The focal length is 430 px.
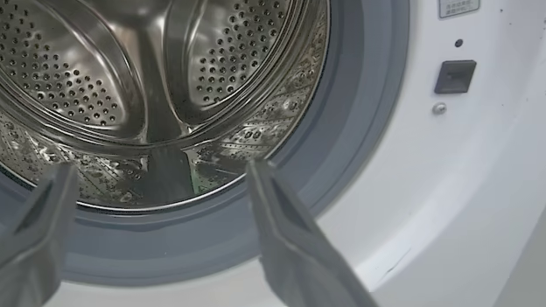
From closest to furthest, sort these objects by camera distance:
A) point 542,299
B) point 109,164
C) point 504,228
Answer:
point 504,228
point 109,164
point 542,299

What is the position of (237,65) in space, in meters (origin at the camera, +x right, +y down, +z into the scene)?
(-0.056, -0.142, 0.691)

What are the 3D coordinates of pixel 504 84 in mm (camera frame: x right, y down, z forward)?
(146, -45, 311)

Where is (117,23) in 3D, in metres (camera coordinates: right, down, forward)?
(-0.224, -0.193, 0.597)

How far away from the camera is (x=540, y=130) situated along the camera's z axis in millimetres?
326

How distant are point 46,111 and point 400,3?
0.56 meters

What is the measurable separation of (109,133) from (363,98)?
50.5 centimetres

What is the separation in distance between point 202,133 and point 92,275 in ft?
1.38

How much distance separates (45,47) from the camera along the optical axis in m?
0.59

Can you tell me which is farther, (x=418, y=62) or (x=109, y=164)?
(x=109, y=164)

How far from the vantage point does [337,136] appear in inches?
12.50

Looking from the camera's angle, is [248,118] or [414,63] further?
[248,118]

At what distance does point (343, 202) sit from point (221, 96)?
0.41m

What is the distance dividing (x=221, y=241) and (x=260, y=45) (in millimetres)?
427

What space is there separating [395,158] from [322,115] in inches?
2.34

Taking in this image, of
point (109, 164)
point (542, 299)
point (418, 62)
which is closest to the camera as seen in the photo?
point (418, 62)

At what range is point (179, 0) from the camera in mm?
612

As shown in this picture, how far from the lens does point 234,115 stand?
0.71m

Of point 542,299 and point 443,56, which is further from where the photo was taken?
point 542,299

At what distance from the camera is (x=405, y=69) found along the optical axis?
30.1 centimetres

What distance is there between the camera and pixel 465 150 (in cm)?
33.7

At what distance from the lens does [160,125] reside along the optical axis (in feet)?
2.31

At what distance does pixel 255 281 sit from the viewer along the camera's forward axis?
365 mm
